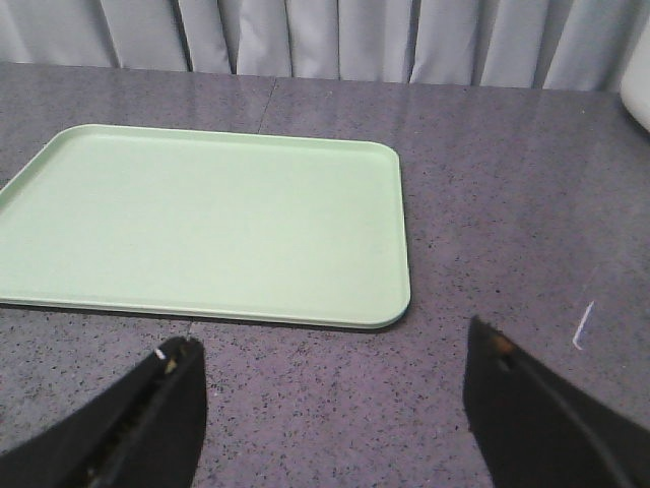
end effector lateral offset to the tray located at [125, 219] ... 7.2 inches left
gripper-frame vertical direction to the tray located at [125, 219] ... down
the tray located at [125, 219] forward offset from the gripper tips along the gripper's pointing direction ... 13.1 inches
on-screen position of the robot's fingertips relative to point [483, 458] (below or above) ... above
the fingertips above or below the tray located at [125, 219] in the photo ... below
